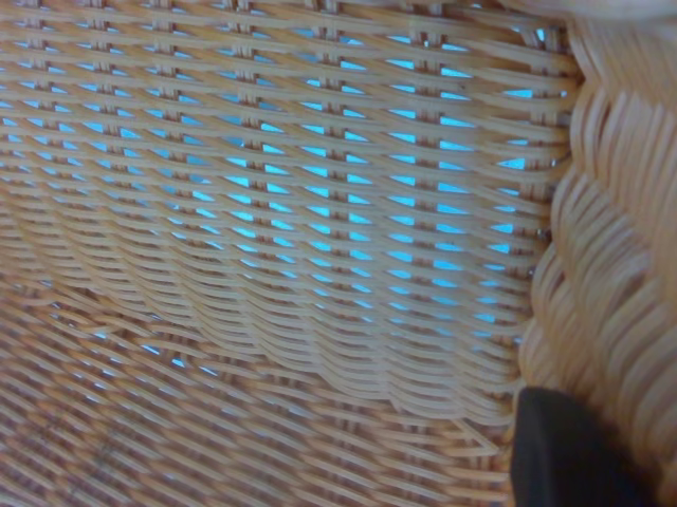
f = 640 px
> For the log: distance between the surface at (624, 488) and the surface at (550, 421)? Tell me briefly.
That's roughly 0.7 inches.
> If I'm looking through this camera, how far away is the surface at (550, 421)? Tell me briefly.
The surface at (550, 421) sits about 4.2 inches away.
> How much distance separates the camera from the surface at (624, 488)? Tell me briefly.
3.5 inches from the camera.
